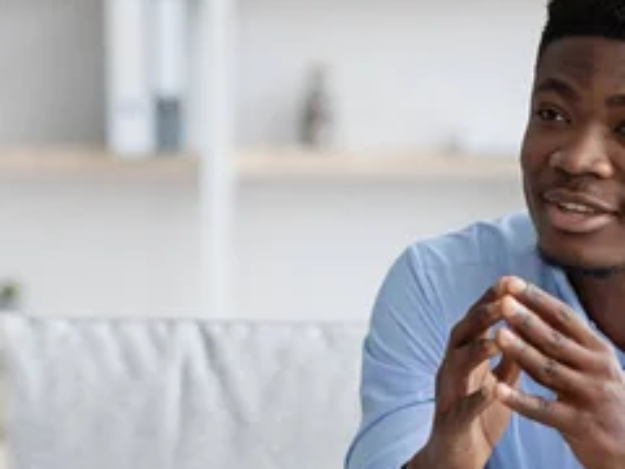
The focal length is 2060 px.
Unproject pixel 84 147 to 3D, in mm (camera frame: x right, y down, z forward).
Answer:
(-546, -209, 4956)

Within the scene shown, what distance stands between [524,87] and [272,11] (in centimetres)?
64

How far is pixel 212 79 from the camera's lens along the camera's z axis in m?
4.74

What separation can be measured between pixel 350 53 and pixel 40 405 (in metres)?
2.72

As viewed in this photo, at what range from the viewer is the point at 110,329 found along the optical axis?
2.50 metres

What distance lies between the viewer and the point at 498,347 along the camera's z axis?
72.7 inches

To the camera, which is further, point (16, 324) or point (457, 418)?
point (16, 324)

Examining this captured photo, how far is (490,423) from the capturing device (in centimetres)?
193

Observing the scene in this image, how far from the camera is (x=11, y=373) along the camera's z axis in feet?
7.94

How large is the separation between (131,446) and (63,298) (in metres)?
2.69

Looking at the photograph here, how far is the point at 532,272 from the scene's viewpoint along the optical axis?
2.19 m

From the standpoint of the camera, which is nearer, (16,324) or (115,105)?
(16,324)

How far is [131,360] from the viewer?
96.7 inches

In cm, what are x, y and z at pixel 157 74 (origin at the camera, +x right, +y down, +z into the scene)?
(-35, -37, 473)

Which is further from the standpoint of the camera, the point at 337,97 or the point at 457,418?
the point at 337,97

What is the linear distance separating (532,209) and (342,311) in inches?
115

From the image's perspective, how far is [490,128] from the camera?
4847mm

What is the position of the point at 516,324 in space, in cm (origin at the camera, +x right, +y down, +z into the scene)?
(18, 8, 184)

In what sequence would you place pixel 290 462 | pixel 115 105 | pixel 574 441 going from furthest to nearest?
pixel 115 105
pixel 290 462
pixel 574 441

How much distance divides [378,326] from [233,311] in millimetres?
2769

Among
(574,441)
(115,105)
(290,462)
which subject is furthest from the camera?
(115,105)

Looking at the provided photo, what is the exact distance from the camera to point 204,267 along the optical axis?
188 inches

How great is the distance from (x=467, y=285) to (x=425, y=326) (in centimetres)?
6
